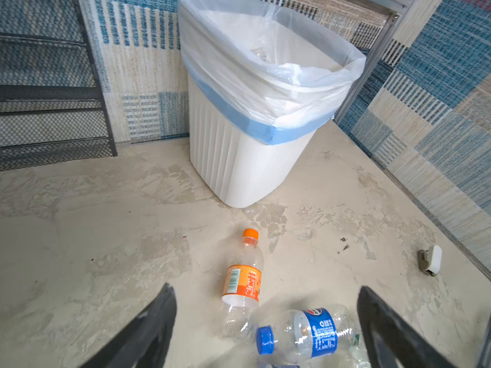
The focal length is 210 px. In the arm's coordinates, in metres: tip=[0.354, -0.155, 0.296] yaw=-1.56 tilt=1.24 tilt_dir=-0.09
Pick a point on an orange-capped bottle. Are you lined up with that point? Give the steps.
Orange-capped bottle: pixel (241, 280)
Going straight down, the gripper lands at: (208, 358)
Error right in the image ≈ 0.028 m
Error up in the image ≈ 0.081 m
Image right, in the arm's axes = (cos(yaw), sin(yaw)) = (cos(-1.56), sin(-1.56)) = (0.011, -1.000)
Image up, in the arm's axes = (-sin(yaw), cos(yaw)) = (1.000, 0.011)
Move = error right * image right + error up * image up = 0.028 * (0.011, -1.000) + 0.081 * (1.000, 0.011) = (0.081, -0.027) m
Target = tip + move = (0.354, -0.155) + (0.081, -0.027) = (0.435, -0.182) m
Length of the move = sqrt(0.081^2 + (-0.027)^2) = 0.085 m
Lined up (within 0.02 m)? 0.085 >= 0.02, so no
